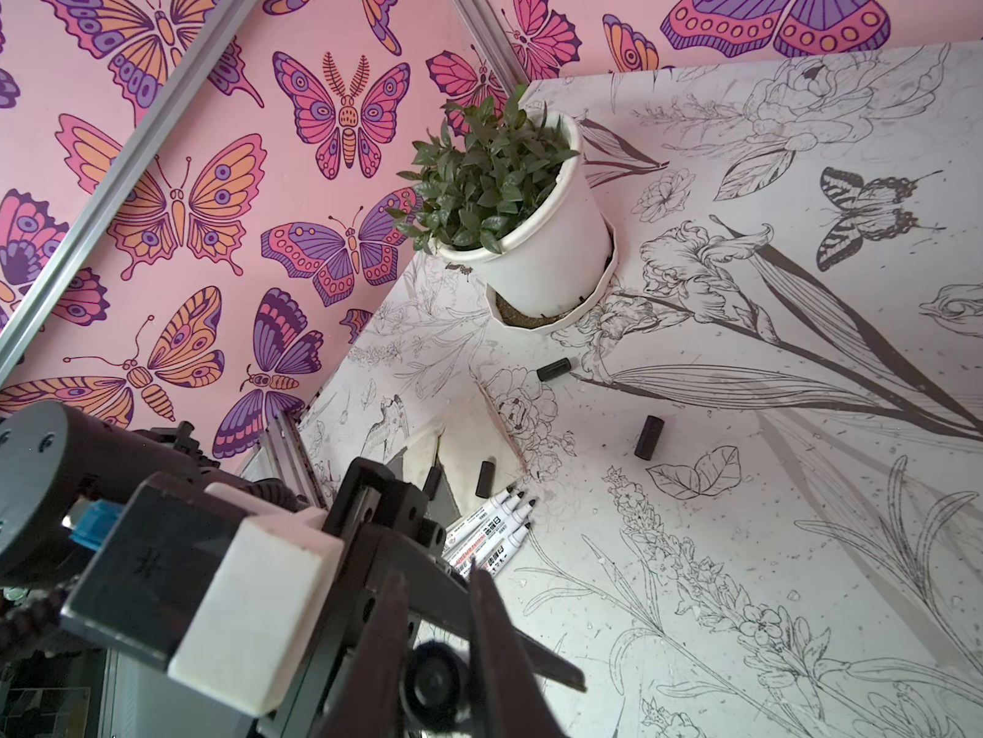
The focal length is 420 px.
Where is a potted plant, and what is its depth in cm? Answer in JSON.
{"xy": [510, 219], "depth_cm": 37.5}
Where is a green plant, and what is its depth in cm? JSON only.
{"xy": [481, 188], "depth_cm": 37.9}
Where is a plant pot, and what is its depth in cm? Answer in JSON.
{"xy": [542, 272], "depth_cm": 40.9}
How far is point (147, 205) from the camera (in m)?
0.581
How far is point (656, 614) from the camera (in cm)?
30.4
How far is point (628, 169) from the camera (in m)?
0.497
